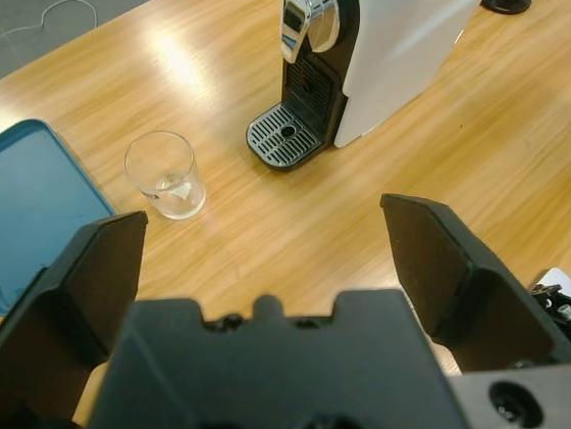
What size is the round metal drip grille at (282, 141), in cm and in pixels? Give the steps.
Actual size ≈ 8.3 cm
Opposite edges: (259, 117), (302, 161)
Apparent size = √((302 - 259)² + (161 - 117)²) = 62 px
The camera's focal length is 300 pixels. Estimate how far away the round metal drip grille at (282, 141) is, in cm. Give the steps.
Depth = focal length · actual size / apparent size = 300 · 8.3 / 62 = 40.2 cm
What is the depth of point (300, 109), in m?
0.377
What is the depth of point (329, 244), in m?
0.365
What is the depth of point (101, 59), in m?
0.464
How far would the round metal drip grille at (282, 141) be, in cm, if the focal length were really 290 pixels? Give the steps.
Depth = focal length · actual size / apparent size = 290 · 8.3 / 62 = 38.8 cm
